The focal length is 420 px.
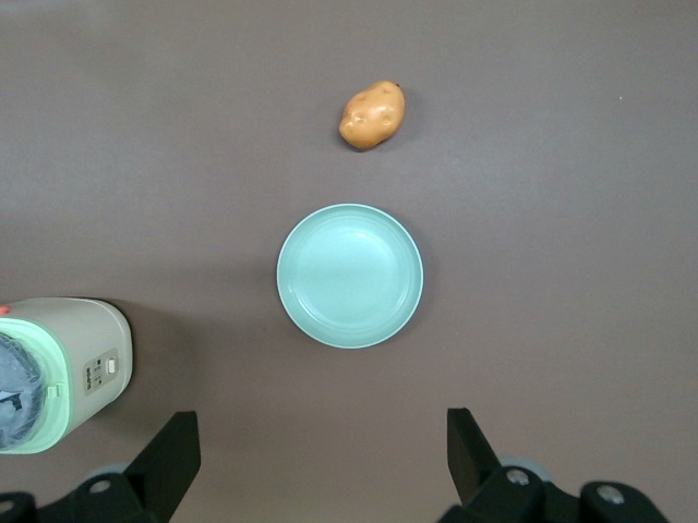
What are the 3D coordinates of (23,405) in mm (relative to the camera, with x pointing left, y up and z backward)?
(372, -162, -469)

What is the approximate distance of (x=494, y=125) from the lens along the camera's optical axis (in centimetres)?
55.8

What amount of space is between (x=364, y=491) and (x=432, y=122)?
54.7 cm

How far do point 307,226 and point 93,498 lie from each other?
19.44 inches

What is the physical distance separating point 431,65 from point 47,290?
646 mm

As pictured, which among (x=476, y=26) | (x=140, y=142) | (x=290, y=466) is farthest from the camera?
(x=290, y=466)

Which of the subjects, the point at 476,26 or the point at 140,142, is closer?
the point at 476,26

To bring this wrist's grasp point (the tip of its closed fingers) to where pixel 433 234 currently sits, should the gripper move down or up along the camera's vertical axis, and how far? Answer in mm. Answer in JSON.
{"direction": "up", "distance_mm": 91}

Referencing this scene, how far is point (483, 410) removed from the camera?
604mm

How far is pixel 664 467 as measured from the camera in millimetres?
596

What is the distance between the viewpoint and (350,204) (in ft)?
1.840

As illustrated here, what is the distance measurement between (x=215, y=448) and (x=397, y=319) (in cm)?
34.6

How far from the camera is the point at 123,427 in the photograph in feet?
2.121

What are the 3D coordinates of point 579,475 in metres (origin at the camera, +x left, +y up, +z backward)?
(-0.328, -0.311, -0.606)

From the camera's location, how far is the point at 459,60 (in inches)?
21.72

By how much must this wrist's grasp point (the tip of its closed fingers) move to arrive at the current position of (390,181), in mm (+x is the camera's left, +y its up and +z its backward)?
(-60, 164, -421)

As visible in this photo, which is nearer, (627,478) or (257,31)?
(257,31)

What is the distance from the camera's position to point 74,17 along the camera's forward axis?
0.580 m

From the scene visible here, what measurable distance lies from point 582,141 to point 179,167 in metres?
0.553

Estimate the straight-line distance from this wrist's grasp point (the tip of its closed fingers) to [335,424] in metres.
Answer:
0.503

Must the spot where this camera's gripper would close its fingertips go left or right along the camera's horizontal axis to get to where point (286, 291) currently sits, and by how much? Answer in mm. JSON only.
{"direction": "left", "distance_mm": 84}

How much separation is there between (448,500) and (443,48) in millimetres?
644

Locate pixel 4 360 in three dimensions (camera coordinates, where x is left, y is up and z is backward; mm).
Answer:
(388, -109, -463)

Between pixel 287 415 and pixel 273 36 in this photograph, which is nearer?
pixel 273 36

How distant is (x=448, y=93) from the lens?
0.557 meters

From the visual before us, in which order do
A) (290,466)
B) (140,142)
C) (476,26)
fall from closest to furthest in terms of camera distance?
(476,26)
(140,142)
(290,466)

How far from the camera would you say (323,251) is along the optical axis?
58.5 cm
